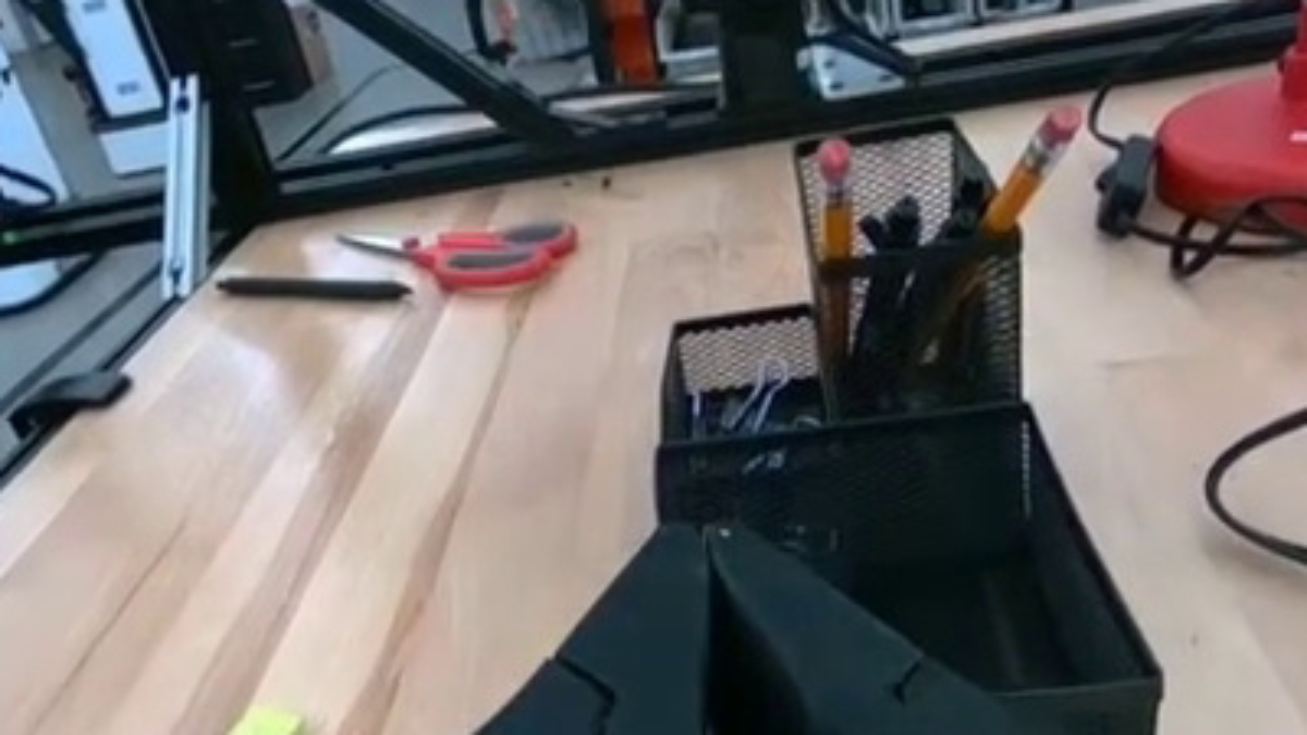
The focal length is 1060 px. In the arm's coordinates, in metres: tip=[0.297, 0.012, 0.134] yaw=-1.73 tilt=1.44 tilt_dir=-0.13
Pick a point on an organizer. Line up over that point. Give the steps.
Organizer: pixel (900, 501)
Where the gripper would land: below the picture
Offset right in the picture ≈ 0.053 m
Offset up in the picture ≈ 0.160 m
Picture right, in the arm's axes = (cos(yaw), sin(yaw)) = (cos(-1.73), sin(-1.73)) = (-0.159, -0.987)
Picture up, in the arm's axes = (-sin(yaw), cos(yaw)) = (0.987, -0.159)
Move = offset right × picture right + offset up × picture up = 0.053 × (-0.159, -0.987) + 0.160 × (0.987, -0.159) = (0.149, -0.078) m
Goal = tip + move = (0.297, 0.012) + (0.149, -0.078) = (0.446, -0.066) m
Length of the move = √(0.149² + (-0.078)²) = 0.168 m
Lined up already (within 0.02 m)? 0.168 ≥ 0.02, so no
